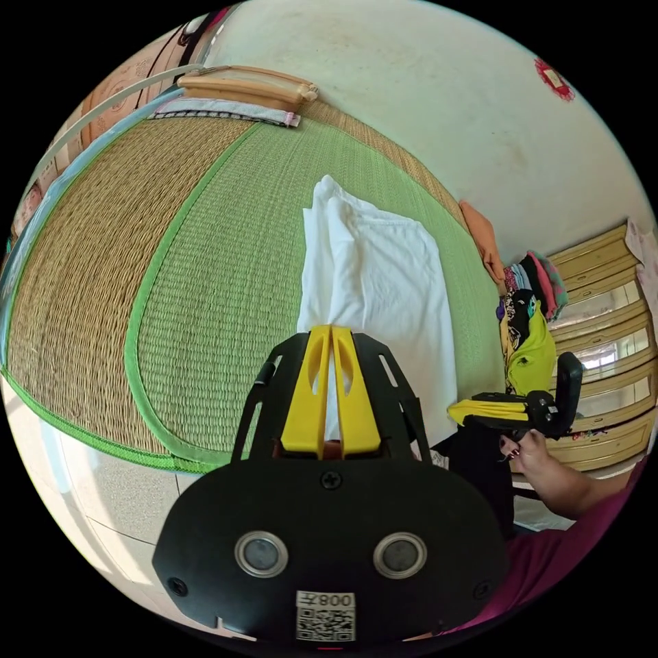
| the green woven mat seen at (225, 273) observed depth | 0.170 meters |
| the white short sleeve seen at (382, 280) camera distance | 0.262 meters |
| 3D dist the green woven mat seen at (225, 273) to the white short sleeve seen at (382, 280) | 0.200 meters |
